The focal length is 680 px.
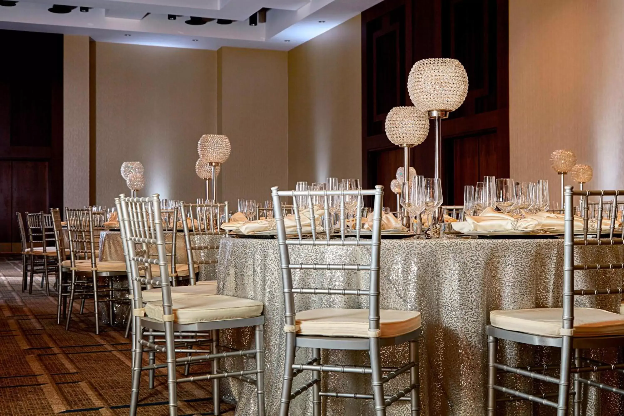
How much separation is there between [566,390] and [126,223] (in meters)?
1.73

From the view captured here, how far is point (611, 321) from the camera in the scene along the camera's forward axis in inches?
86.0

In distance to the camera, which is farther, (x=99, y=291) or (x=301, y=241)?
(x=99, y=291)

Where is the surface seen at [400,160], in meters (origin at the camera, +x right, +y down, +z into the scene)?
(1.32, -0.71, 10.14)

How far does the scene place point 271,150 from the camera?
1329cm

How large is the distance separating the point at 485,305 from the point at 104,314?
402 cm

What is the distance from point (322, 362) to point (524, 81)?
19.5 ft

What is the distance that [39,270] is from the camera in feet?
25.9

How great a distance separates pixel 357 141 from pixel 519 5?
148 inches

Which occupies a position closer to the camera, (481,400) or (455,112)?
(481,400)

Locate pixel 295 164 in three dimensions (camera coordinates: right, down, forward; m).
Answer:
(-0.32, -0.85, 13.12)

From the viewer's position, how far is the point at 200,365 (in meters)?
4.08

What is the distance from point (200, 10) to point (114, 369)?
7795 millimetres

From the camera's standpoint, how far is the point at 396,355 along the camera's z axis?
8.35 feet

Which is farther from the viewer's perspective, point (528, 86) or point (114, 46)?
point (114, 46)

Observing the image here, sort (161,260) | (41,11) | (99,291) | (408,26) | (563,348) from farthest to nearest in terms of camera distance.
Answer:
(41,11) → (408,26) → (99,291) → (161,260) → (563,348)

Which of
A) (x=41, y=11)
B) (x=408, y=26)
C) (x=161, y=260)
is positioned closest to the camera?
(x=161, y=260)

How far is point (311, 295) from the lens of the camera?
2.65 m

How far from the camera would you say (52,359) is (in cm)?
416

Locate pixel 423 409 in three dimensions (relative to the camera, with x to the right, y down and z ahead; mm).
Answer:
(395, 714, 2410)

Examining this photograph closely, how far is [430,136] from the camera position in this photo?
9.27 m

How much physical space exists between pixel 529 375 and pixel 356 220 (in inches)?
29.5

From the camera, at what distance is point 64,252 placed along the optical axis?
573 cm
